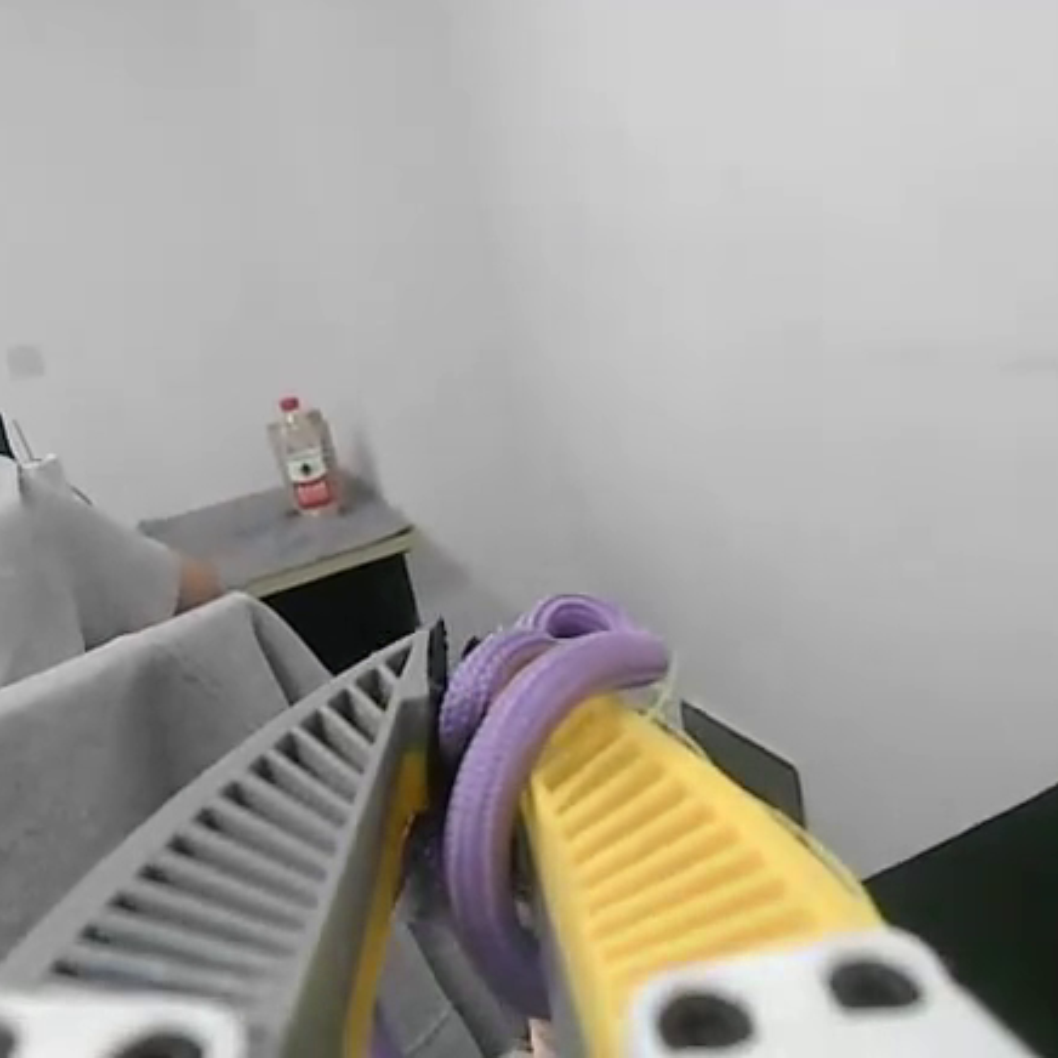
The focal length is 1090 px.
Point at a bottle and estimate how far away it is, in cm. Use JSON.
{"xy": [302, 438], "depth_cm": 205.3}
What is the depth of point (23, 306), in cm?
194.0
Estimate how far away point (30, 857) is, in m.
0.628
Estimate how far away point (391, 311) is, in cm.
200.9
